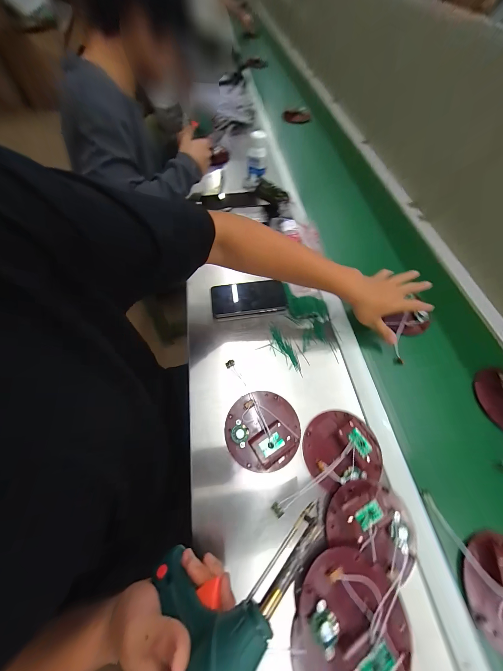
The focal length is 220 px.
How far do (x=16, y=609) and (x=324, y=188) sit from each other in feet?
5.666

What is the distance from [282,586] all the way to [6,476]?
33.6 cm

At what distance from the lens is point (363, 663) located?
0.734 feet

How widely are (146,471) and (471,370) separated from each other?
2.060 feet

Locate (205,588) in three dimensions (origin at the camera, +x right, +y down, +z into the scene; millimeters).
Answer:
(-46, 252, 218)

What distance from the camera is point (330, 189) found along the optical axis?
1293mm

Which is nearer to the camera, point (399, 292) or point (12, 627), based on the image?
point (12, 627)

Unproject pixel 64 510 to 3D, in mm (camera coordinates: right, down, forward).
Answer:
(-236, 221, 275)

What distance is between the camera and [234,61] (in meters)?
0.994

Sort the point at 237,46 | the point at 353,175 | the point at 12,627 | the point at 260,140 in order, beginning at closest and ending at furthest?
the point at 12,627
the point at 260,140
the point at 237,46
the point at 353,175

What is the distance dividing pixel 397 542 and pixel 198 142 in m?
0.896

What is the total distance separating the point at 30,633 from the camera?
21.4 centimetres

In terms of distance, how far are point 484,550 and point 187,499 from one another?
0.411 metres

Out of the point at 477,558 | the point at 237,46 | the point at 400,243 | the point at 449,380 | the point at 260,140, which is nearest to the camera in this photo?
the point at 477,558

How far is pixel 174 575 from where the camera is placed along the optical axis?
0.236 meters

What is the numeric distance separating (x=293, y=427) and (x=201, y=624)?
0.760 feet

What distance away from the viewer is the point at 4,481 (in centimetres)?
26.3

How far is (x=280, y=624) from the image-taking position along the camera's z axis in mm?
293

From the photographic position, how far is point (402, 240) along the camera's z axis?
4.457 ft

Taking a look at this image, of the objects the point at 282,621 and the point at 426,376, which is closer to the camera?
the point at 282,621

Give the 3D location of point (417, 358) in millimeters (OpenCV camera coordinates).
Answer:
(379, 53, 498)

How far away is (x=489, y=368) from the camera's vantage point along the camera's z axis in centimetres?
42.5

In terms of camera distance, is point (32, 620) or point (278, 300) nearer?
point (32, 620)
